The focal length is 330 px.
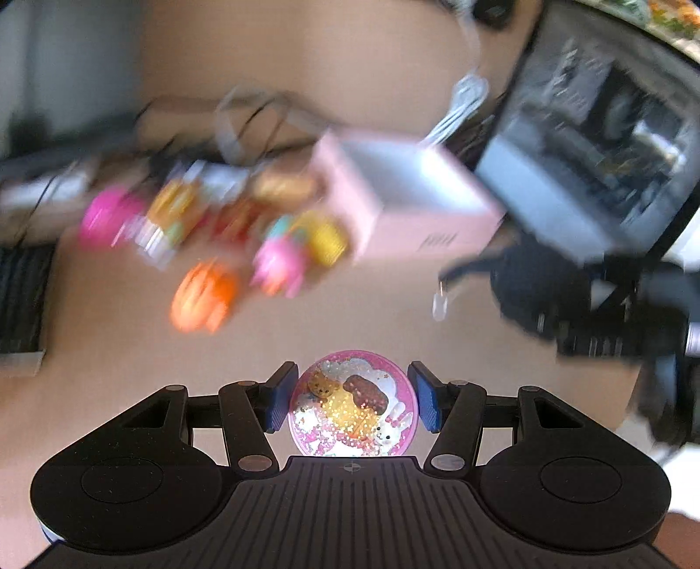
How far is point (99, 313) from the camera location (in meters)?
0.23

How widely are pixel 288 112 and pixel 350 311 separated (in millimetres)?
308

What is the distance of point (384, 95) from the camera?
0.46 metres

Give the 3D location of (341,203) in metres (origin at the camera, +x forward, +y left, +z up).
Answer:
(0.378, 0.012, 0.101)

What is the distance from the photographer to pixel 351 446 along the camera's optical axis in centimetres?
11.0

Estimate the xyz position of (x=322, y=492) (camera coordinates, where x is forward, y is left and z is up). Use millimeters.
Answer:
(50, 5, -37)

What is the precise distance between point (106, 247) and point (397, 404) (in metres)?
0.33

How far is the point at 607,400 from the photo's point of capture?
309 mm

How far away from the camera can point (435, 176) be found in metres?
0.49

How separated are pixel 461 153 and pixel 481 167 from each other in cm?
5.8

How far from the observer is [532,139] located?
410 millimetres

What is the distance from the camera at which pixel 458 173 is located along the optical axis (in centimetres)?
44.3

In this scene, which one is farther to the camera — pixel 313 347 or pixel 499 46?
pixel 499 46

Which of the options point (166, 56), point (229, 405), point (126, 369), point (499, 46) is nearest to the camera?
point (229, 405)

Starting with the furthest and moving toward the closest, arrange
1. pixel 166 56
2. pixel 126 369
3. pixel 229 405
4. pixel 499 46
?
1. pixel 499 46
2. pixel 166 56
3. pixel 126 369
4. pixel 229 405

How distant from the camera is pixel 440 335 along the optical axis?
12.28 inches

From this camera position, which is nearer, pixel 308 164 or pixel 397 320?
pixel 397 320

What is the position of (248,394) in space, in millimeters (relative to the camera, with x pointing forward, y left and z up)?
(92, 31, -32)

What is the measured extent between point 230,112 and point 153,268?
25.7 centimetres

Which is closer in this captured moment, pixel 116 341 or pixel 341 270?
pixel 116 341

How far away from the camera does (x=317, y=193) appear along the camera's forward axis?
0.39 meters

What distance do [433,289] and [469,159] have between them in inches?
12.46

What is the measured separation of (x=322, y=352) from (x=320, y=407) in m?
0.15
